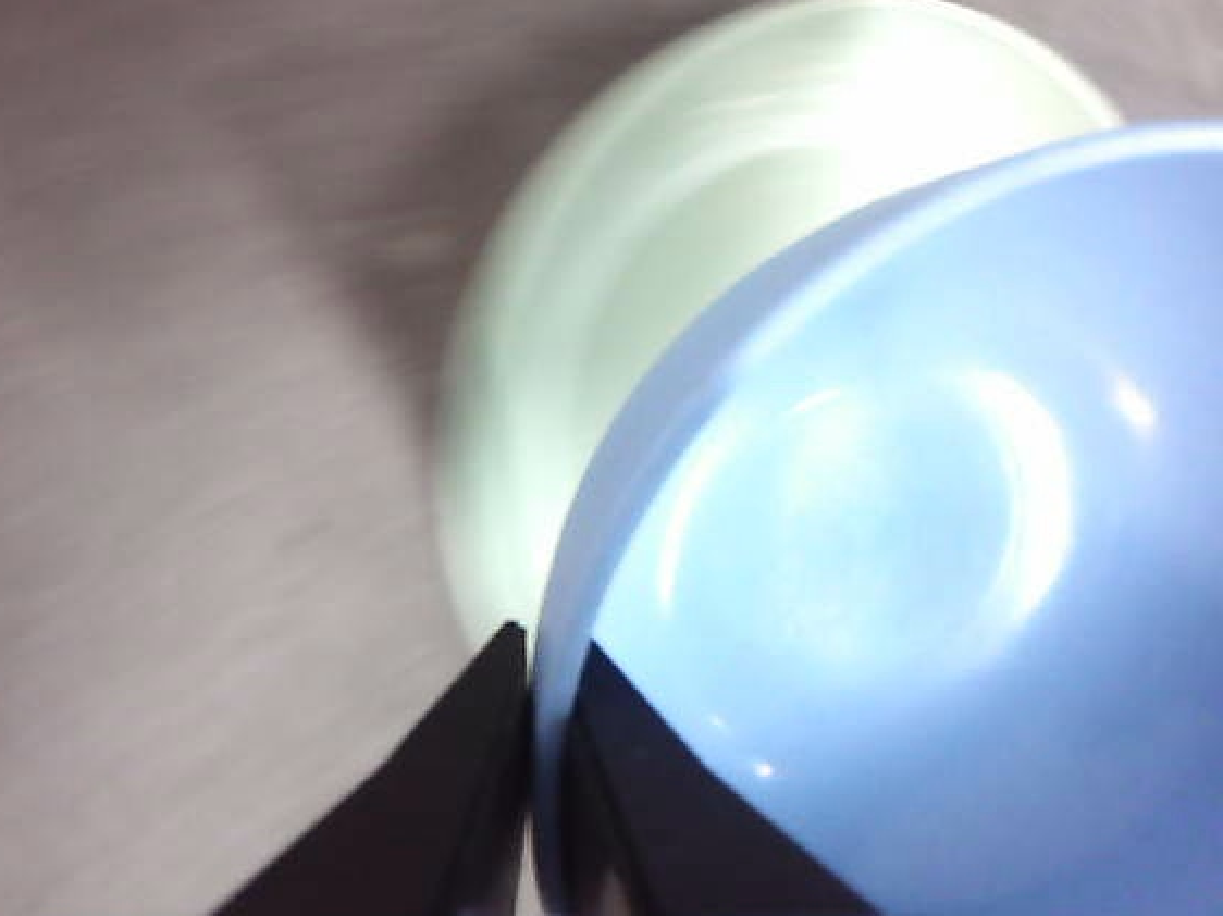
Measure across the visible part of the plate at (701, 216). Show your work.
Physical size ≈ 16.6 cm
Edge pixels: (434, 477), (972, 12)
Apparent size = sqrt((972 - 434)^2 + (477 - 12)^2) = 711 px
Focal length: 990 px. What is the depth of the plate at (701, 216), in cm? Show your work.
Depth = focal length * physical size / apparent size = 990 * 16.6 / 711 = 23.1 cm
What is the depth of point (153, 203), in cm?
21.0
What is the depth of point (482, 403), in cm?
23.3
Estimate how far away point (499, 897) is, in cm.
9.6
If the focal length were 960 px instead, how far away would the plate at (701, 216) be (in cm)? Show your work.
Depth = focal length * physical size / apparent size = 960 * 16.6 / 711 = 22.4 cm
